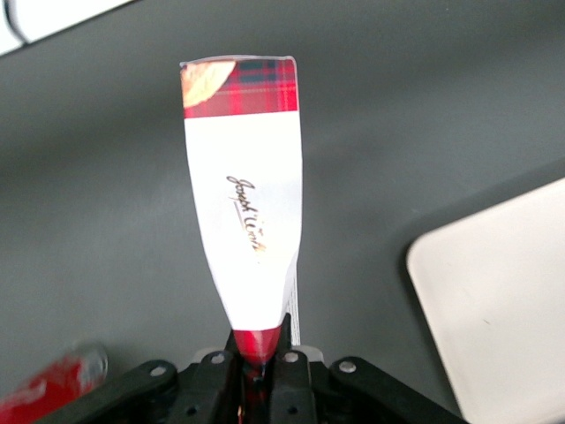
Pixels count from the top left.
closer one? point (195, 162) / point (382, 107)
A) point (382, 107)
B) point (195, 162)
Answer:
B)
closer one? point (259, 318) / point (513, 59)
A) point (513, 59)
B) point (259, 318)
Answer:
B)
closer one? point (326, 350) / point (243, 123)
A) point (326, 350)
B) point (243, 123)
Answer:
B)
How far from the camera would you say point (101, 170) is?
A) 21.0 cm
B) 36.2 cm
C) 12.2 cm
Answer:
B)
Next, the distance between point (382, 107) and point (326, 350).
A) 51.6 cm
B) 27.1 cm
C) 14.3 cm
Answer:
B)
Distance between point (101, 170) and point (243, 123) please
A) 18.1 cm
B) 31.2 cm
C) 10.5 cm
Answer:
B)
